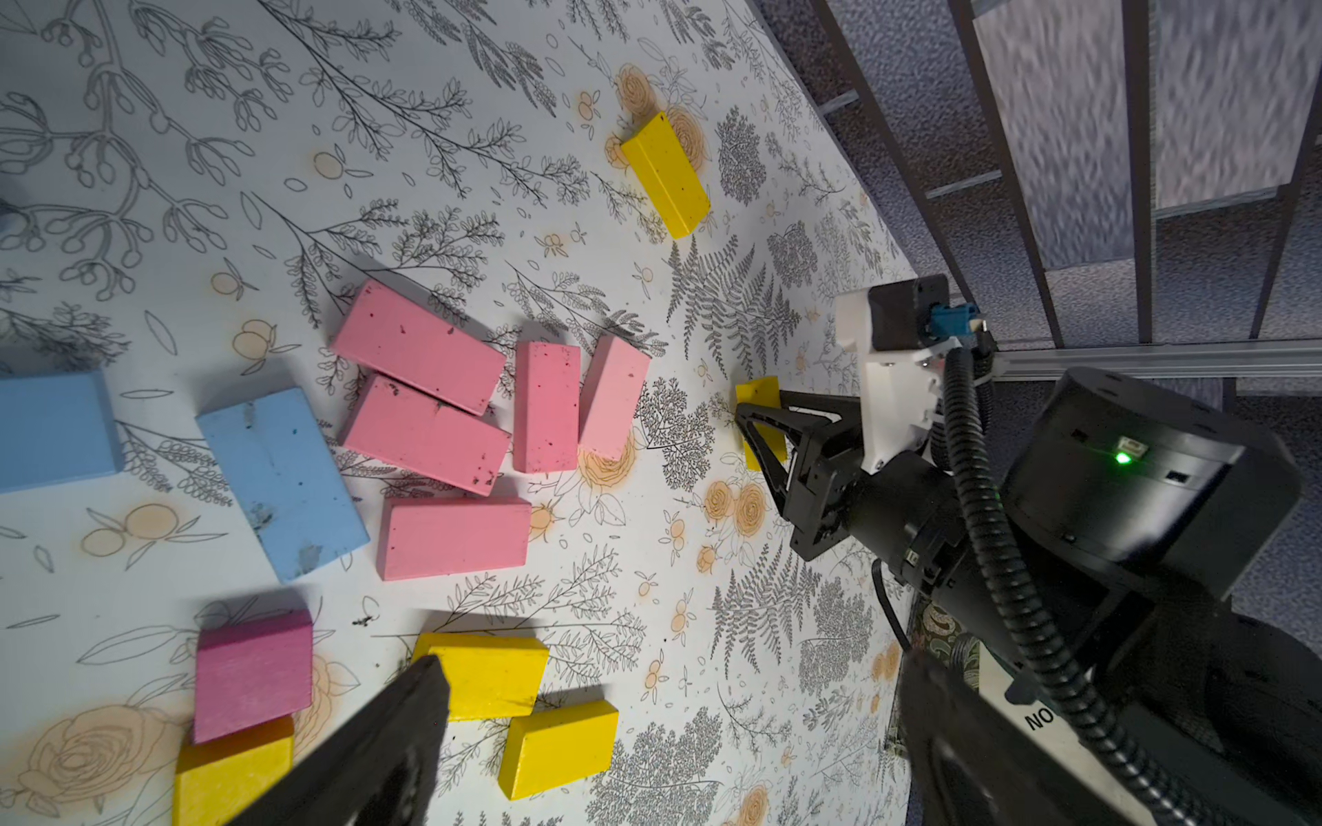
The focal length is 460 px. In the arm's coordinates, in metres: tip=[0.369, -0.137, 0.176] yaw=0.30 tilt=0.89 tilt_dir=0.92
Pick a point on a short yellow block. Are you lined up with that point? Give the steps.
Short yellow block: pixel (233, 780)
Going straight down, the gripper lands at: (432, 539)
Gap right in the image ≈ -0.062 m
Gap up in the image ≈ -0.065 m
Image right, in the arm's axes = (cos(yaw), sin(yaw)) = (cos(0.30), sin(0.30)) = (0.955, 0.296)
Image up, in the arm's axes = (-sin(yaw), cos(yaw)) = (-0.296, 0.955)
Move = gap right * image right + gap up * image up = -0.062 * (0.955, 0.296) + (-0.065) * (-0.296, 0.955) = (-0.040, -0.080) m
New position = tip + move = (0.369, -0.137) + (-0.040, -0.080) = (0.329, -0.217) m
Distance to move = sqrt((-0.040)^2 + (-0.080)^2) = 0.089 m
Lined up (within 0.02 m)? 0.089 >= 0.02, so no
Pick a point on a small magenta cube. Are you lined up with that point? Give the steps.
Small magenta cube: pixel (253, 673)
Going straight down, the gripper lands at: (432, 539)
Gap right in the image ≈ -0.056 m
Gap up in the image ≈ -0.033 m
Image right, in the arm's axes = (cos(yaw), sin(yaw)) = (cos(0.30), sin(0.30)) = (0.955, 0.296)
Image up, in the arm's axes = (-sin(yaw), cos(yaw)) = (-0.296, 0.955)
Move = gap right * image right + gap up * image up = -0.056 * (0.955, 0.296) + (-0.033) * (-0.296, 0.955) = (-0.044, -0.048) m
New position = tip + move = (0.369, -0.137) + (-0.044, -0.048) = (0.325, -0.185) m
Distance to move = sqrt((-0.044)^2 + (-0.048)^2) = 0.065 m
Lined up (within 0.02 m)? 0.065 >= 0.02, so no
